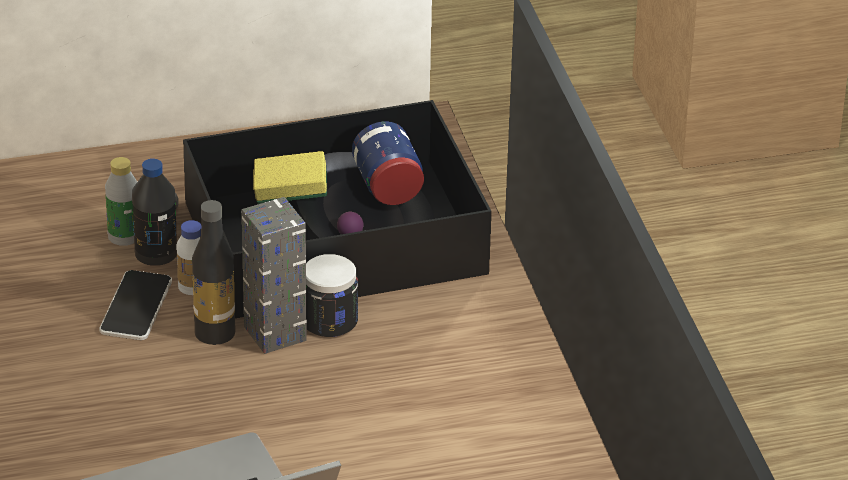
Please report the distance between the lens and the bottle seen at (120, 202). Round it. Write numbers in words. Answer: Four hundred sixty-seven centimetres.
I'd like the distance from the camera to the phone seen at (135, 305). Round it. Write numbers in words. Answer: Four hundred fifty-nine centimetres.
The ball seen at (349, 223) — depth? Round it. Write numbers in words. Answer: Four hundred sixty-four centimetres.
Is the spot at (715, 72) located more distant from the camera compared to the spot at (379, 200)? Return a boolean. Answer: True
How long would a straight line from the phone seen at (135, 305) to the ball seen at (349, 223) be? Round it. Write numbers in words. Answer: Thirty-four centimetres.
